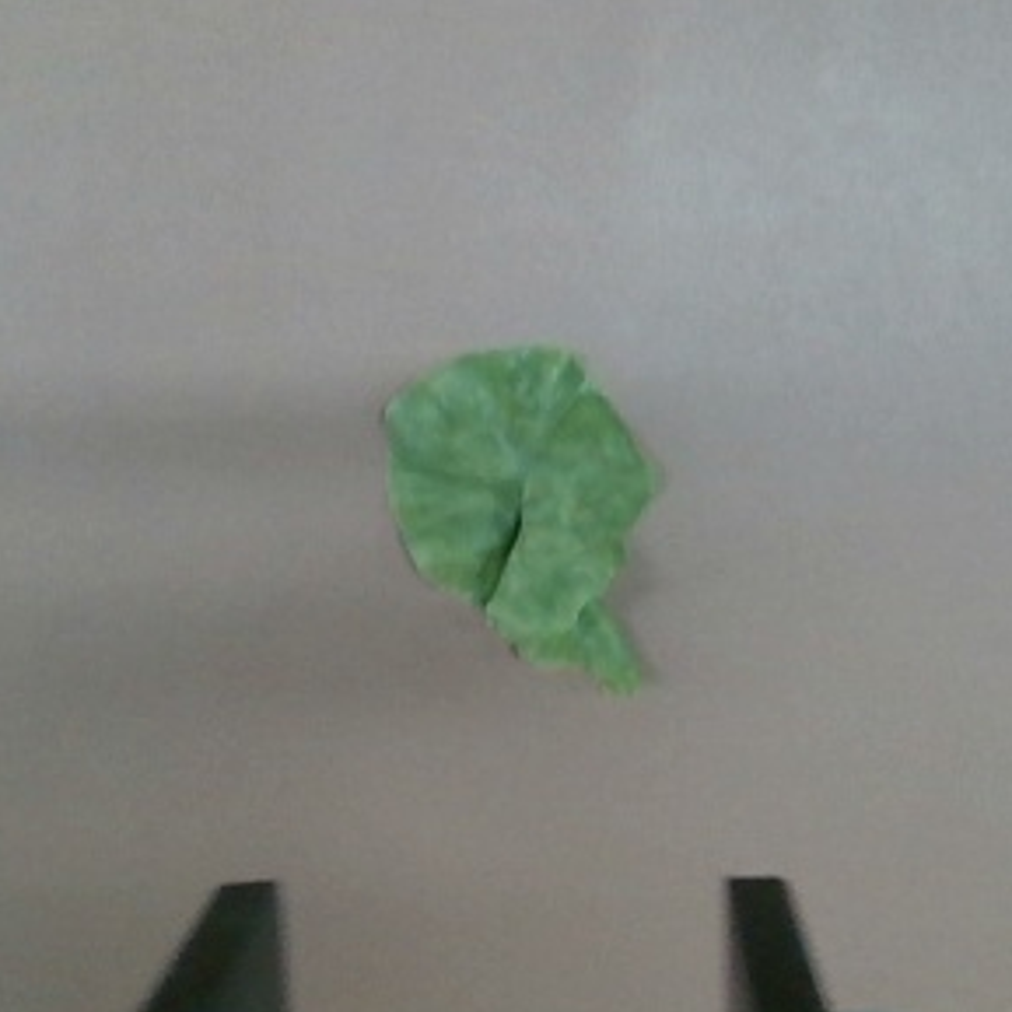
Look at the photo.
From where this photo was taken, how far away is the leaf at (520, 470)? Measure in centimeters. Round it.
54

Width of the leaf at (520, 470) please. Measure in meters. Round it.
0.10

